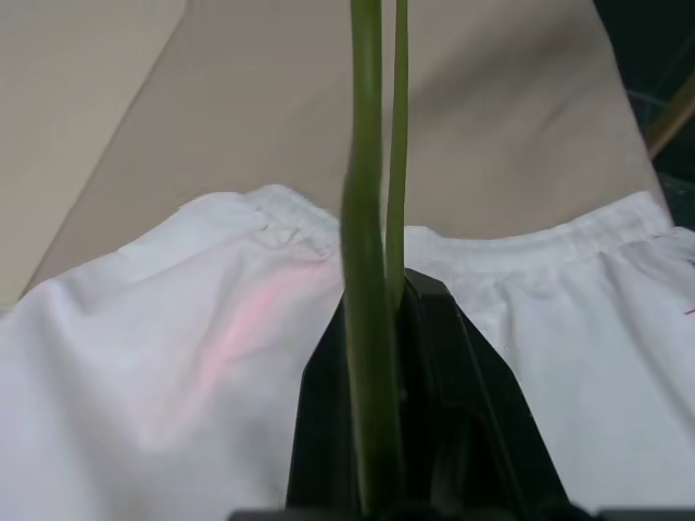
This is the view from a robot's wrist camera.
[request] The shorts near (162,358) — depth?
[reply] ~19.5 centimeters
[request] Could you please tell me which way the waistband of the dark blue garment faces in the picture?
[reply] The garment is actually white rather than dark blue, and its waistband faces the top of the picture.
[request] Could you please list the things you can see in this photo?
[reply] I can see a white garment with a gathered waistband, a beige surface, a black gripper and two long green strands.
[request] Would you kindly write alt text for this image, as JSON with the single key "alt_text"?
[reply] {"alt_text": "A white garment with a gathered waistband lies on a beige surface, with a black gripper and green strands in front of it."}
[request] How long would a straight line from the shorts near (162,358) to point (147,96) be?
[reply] ~22.2 centimeters
